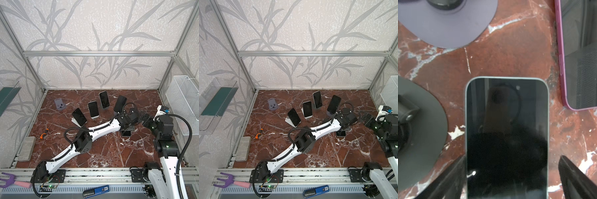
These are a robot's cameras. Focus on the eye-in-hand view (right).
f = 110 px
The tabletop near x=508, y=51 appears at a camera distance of 10cm.
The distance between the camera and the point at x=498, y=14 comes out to 10cm.
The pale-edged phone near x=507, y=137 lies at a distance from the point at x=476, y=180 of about 4cm.
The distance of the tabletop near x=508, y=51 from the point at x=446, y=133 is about 9cm.
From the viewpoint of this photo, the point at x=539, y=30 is 10cm away.
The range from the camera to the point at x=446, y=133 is 10cm.
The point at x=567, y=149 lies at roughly 11cm from the camera.
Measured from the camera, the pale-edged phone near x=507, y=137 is 10cm away.
